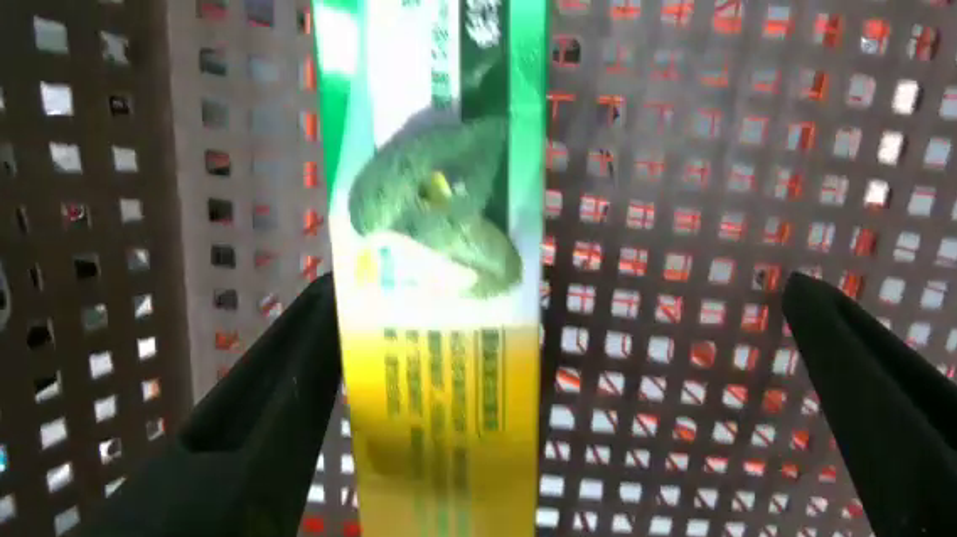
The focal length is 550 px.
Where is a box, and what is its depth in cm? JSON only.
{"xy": [432, 78], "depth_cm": 8.1}
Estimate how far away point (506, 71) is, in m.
0.081
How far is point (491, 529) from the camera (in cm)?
10.4
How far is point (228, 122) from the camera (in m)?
0.131
